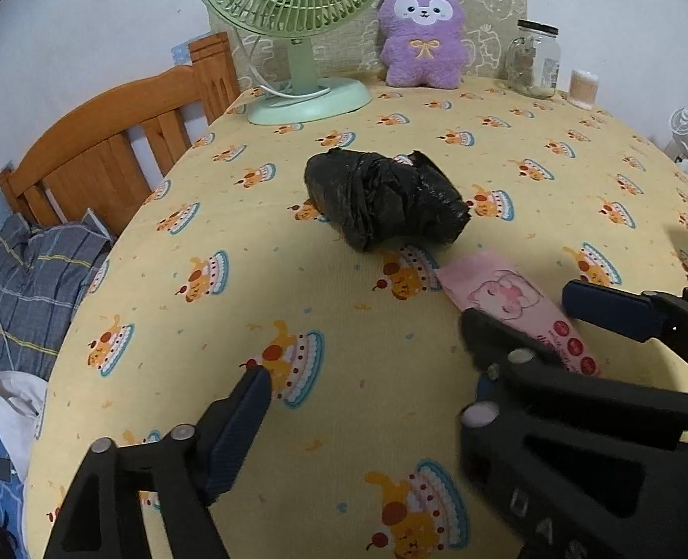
Say whether the surface at <439, 76> sits closer to the lens than the surface at <605, 245> does.
Options: No | Yes
No
Say whether the surface at <601, 129> sits closer to the lens than the surface at <412, 299> does.
Options: Yes | No
No
Say whether the surface at <462, 118> sits closer to the lens than the surface at <579, 333> does.
Options: No | Yes
No
Tell me the distance from the viewpoint to the surface at <442, 264>.
Options: 1.271 m | 0.160 m | 0.637 m | 0.319 m
0.160 m
What's the distance between the surface at <601, 129> and the surface at <579, 333>?
Options: 0.404 m | 0.778 m
0.404 m
